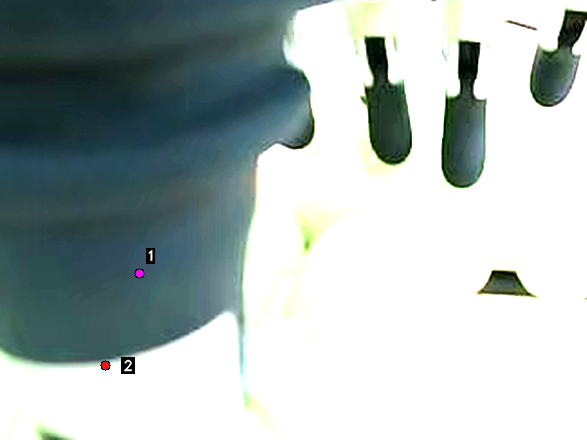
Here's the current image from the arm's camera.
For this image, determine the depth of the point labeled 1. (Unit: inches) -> roughly 2.3 inches
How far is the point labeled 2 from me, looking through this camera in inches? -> roughly 2.5 inches
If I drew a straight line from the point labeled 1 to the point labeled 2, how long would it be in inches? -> roughly 0.5 inches
